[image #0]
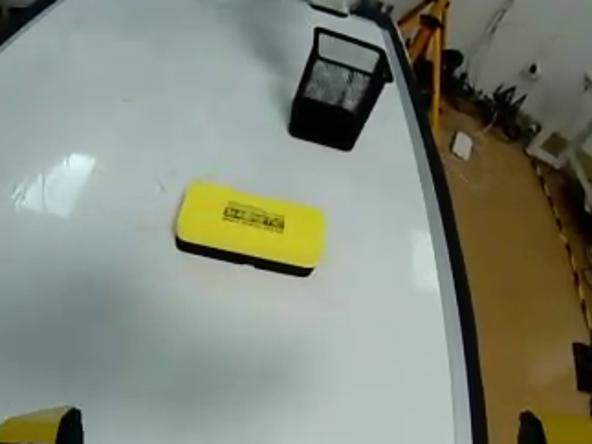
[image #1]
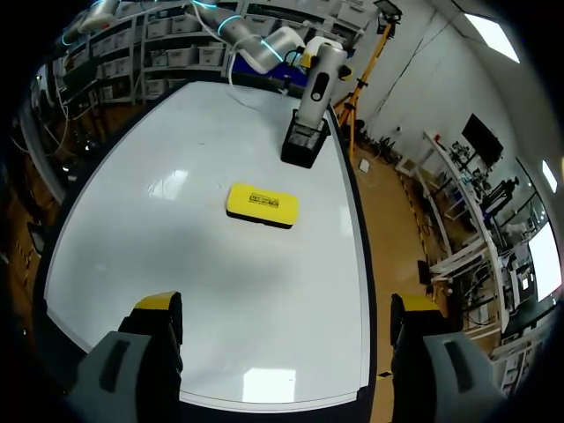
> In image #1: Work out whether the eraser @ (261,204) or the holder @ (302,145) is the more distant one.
The holder.
